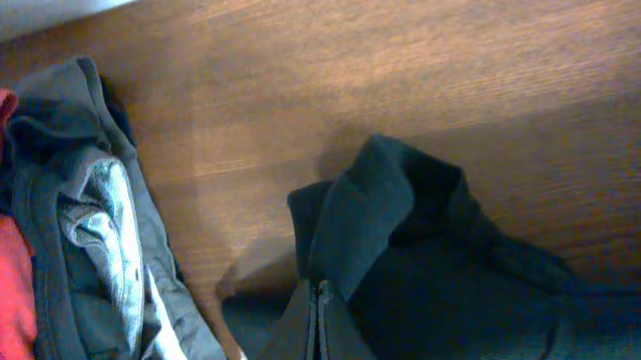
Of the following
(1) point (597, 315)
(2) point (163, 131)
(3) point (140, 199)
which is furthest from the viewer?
(2) point (163, 131)

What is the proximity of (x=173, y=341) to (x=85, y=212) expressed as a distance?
10.6cm

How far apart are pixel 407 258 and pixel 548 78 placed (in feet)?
0.490

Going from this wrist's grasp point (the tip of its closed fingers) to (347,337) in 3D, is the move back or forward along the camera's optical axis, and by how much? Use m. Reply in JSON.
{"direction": "back", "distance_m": 0.034}

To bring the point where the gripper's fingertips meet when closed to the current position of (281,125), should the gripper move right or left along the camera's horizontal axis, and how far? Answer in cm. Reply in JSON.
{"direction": "left", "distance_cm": 2.8}

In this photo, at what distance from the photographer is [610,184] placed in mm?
205

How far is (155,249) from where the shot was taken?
24.0cm

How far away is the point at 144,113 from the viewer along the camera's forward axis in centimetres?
26.0

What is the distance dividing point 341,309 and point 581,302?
204 mm

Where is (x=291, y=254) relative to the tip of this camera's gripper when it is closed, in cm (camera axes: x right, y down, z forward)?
(-2.1, 2.1, 14.6)

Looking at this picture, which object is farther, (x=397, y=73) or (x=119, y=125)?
(x=119, y=125)

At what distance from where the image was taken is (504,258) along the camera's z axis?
208mm

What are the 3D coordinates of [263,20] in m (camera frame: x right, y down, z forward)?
(-0.043, -0.119, 0.241)

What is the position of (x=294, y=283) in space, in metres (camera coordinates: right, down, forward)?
(-0.020, 0.077, 0.242)

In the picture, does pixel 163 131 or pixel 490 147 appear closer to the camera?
pixel 490 147

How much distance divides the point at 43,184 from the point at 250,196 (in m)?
0.126

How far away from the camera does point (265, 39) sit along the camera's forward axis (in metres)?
0.241

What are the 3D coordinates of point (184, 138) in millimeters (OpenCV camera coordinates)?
(-107, -33, 255)

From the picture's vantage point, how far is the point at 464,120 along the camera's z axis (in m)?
0.219

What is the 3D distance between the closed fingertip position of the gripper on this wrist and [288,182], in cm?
15.1

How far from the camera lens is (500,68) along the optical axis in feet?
0.702

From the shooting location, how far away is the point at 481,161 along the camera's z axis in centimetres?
21.8

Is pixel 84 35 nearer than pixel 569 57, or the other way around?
pixel 569 57

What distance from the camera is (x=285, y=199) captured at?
0.794 feet

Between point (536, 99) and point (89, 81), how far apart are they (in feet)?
1.008

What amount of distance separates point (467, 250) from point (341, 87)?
0.463 feet

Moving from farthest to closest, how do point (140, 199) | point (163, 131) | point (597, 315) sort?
point (163, 131) > point (140, 199) > point (597, 315)
